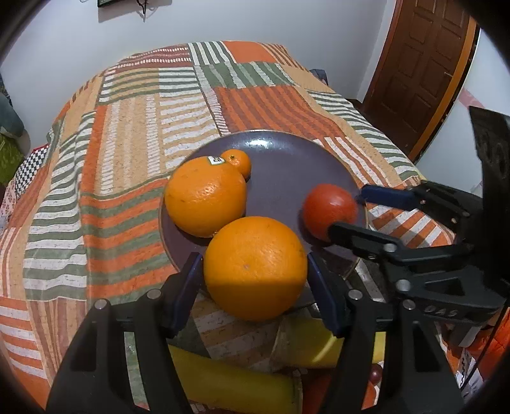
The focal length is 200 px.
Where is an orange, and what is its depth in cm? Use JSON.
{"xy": [255, 259], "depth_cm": 9.6}
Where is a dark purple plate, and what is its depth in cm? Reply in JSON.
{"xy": [289, 164], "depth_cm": 21.2}
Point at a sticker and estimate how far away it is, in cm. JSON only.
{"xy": [215, 160], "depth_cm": 14.5}
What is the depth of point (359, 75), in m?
1.507
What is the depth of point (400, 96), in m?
1.270
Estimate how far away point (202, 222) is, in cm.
13.4
